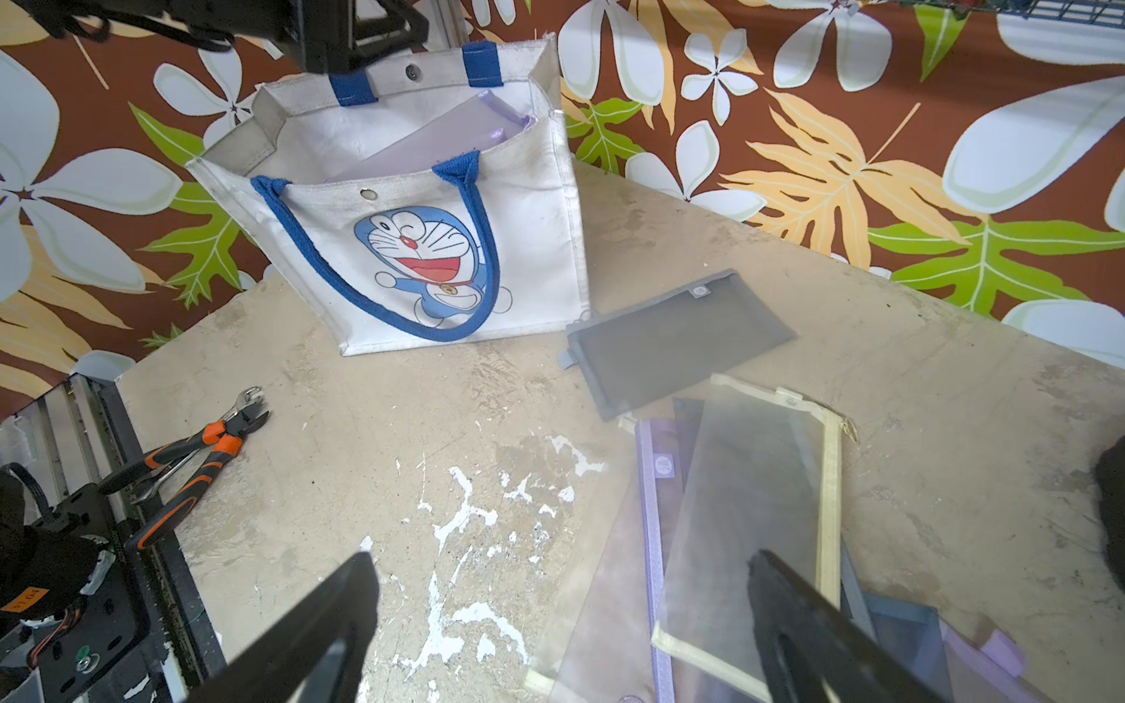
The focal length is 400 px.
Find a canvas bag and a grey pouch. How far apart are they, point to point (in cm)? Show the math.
Canvas bag: at (536, 243), depth ≈ 39.0 cm
Grey pouch: at (675, 340), depth ≈ 44.8 cm
Difference in the image plane ≈ 17.7 cm
Depth difference = 44.8 - 39.0 = 5.8 cm
Straight-line distance = √(difference in the image plane² + depth difference²) = √(17.7² + 5.8²) = 18.6 cm
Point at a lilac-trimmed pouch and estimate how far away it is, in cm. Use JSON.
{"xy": [654, 547], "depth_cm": 31.8}
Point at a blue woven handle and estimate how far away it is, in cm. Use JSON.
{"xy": [487, 243], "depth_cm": 33.5}
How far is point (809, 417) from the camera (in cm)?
36.1
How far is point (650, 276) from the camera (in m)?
0.516
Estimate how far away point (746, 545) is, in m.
0.298
